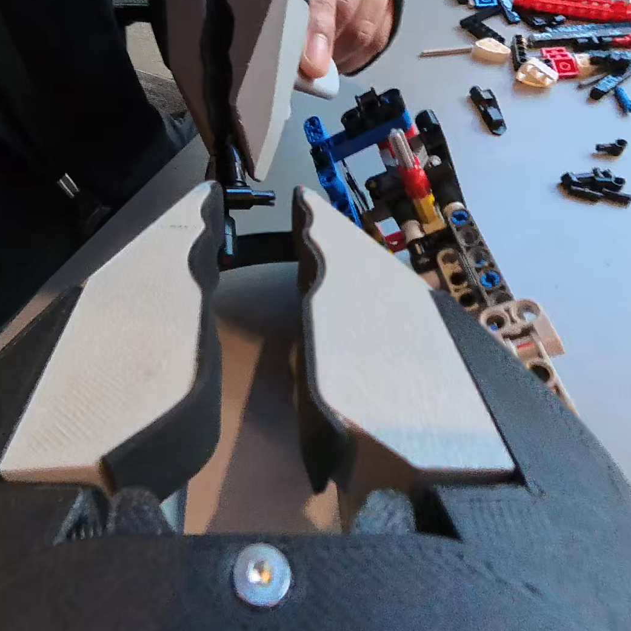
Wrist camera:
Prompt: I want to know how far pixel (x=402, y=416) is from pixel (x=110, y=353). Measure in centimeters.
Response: 4.7 centimeters

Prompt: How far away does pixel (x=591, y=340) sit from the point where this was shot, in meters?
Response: 0.252 meters

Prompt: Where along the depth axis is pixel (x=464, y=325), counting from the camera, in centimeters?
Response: 9.2 centimeters

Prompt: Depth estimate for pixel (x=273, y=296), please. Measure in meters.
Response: 0.264 meters

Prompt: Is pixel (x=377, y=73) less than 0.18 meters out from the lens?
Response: No

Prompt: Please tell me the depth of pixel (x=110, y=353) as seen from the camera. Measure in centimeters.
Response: 7.9 centimeters

